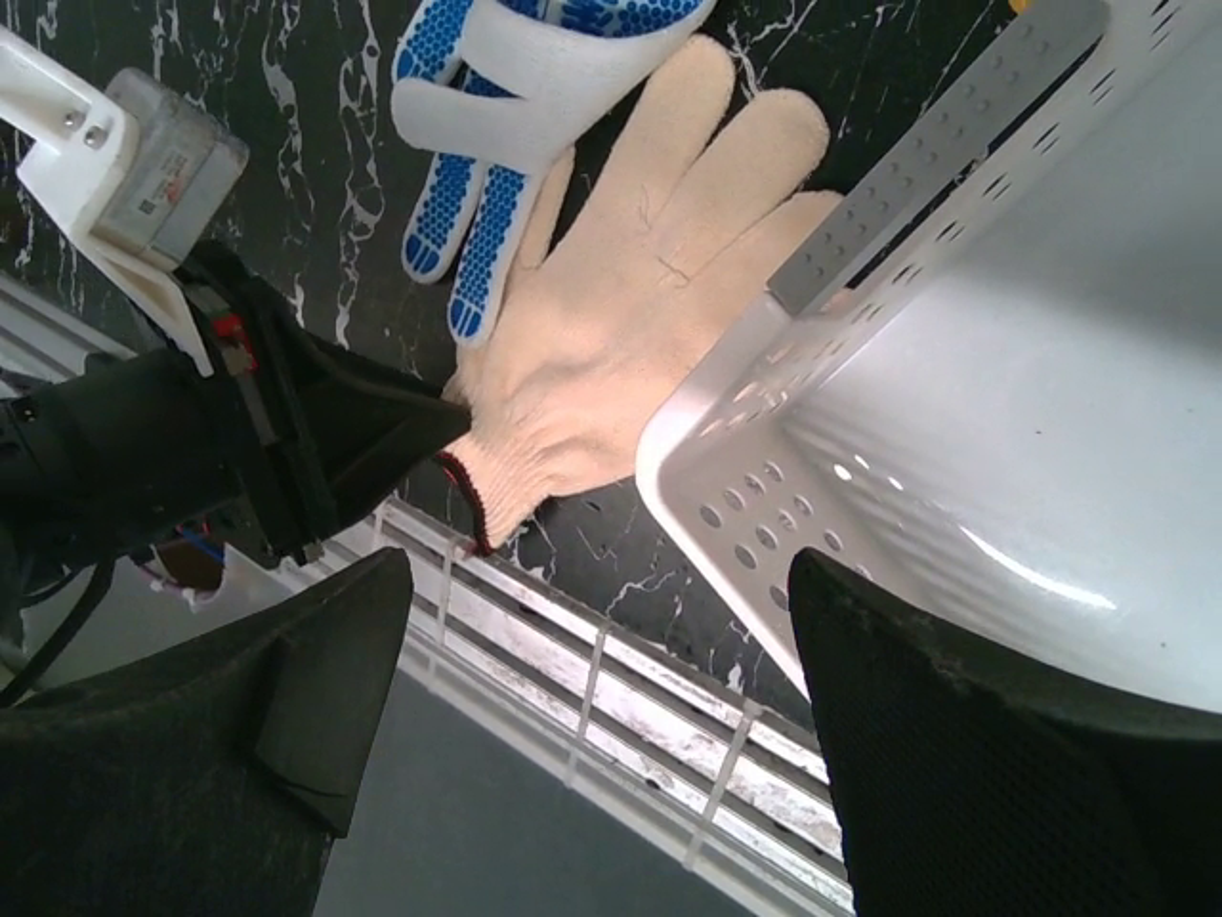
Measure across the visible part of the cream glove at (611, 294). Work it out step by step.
Real size ≈ 20.0 cm
Opposite edges: (464, 488), (767, 91)
Apparent size = sqrt((767 - 464)^2 + (488 - 91)^2) = 499 px
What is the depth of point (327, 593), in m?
0.11
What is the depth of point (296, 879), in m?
0.10
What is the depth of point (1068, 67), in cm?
14.6
